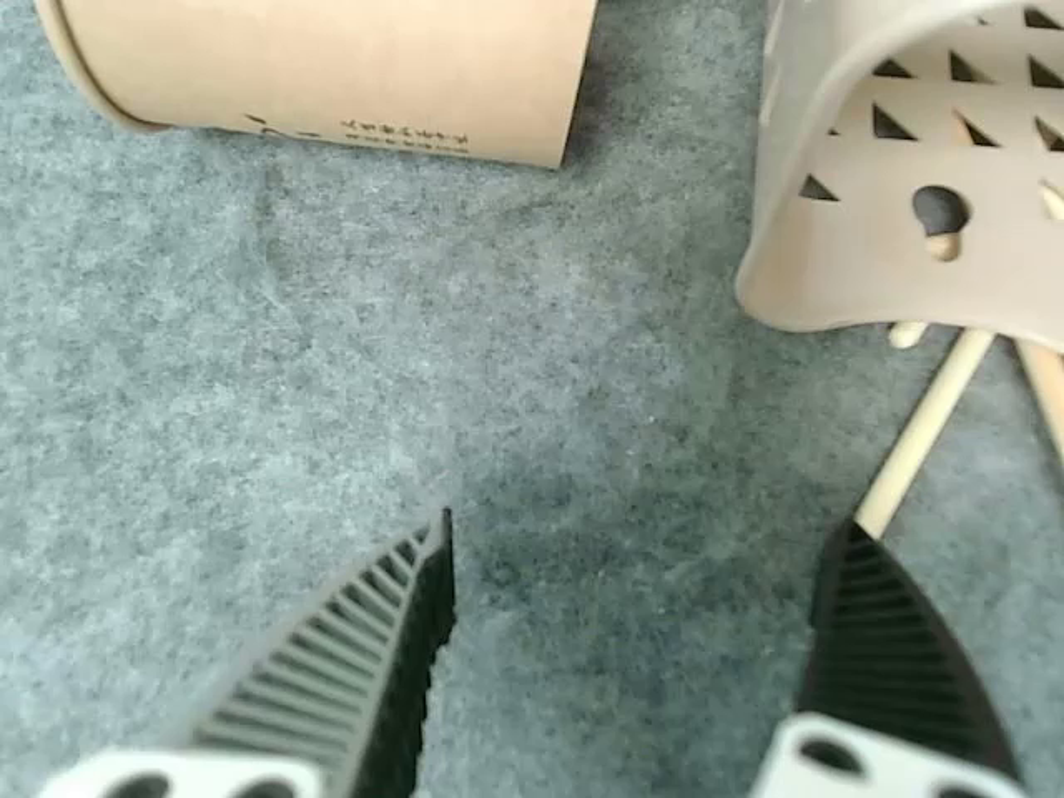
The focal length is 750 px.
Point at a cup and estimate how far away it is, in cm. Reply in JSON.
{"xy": [334, 68], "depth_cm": 12.2}
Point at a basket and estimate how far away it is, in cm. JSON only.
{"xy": [898, 167], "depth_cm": 14.8}
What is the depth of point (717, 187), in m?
0.15
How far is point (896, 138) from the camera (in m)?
0.15
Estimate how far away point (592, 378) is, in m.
0.14
